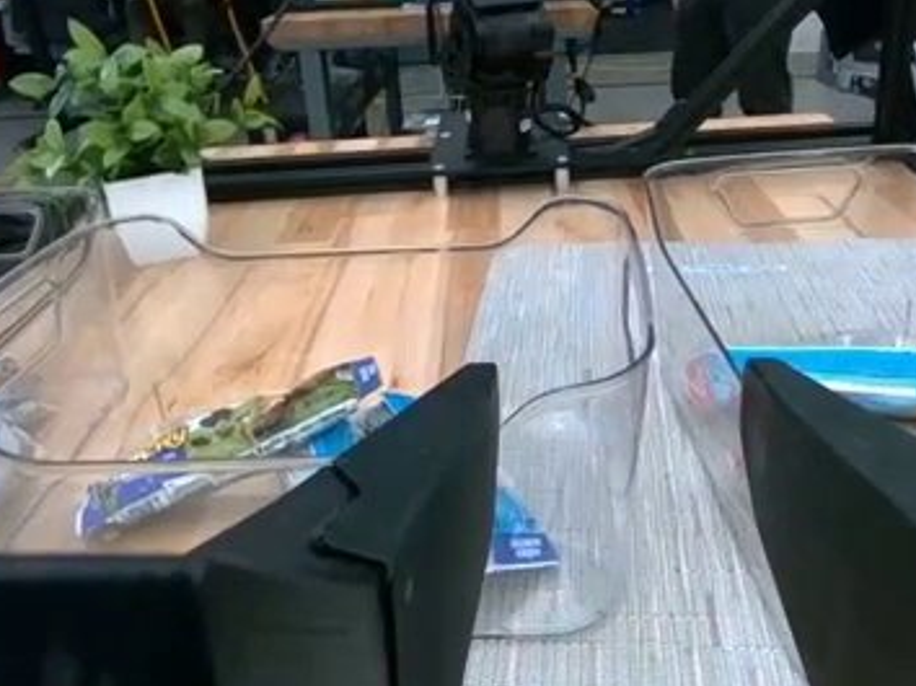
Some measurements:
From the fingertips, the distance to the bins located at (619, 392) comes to 13.0 inches.
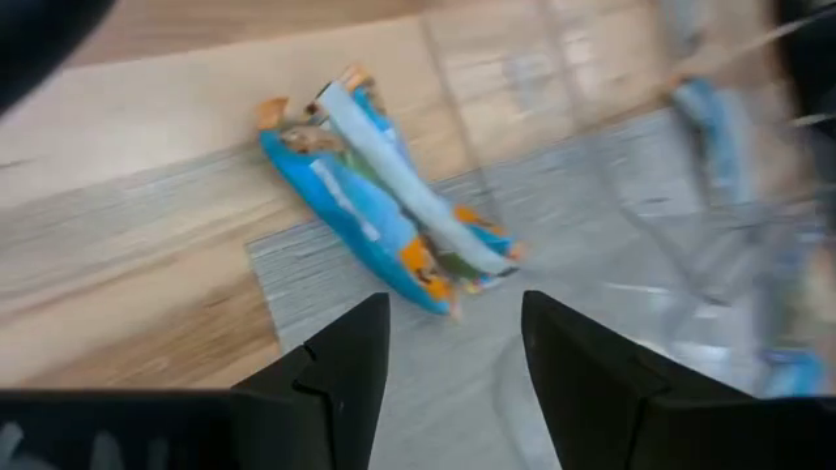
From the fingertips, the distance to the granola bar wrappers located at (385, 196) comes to 4.2 inches.
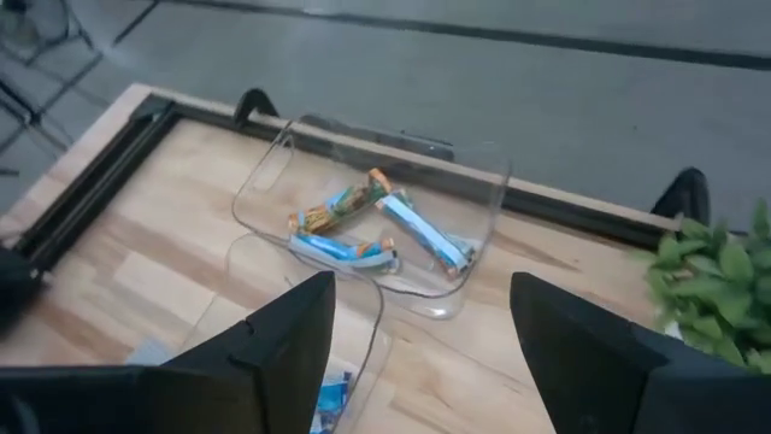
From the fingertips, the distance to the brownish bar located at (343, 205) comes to 14.7 inches.
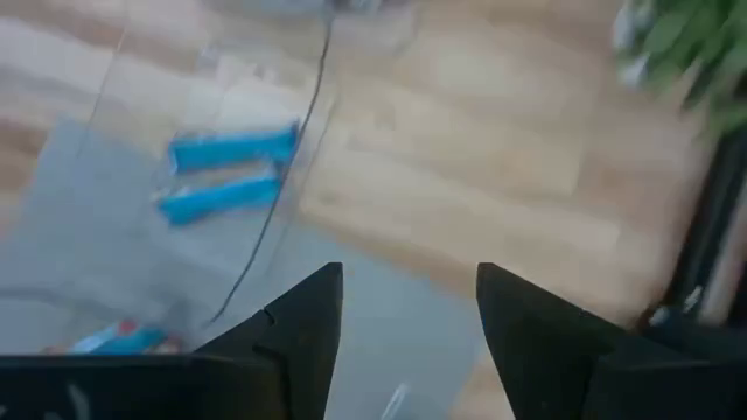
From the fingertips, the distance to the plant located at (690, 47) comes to 11.3 inches.
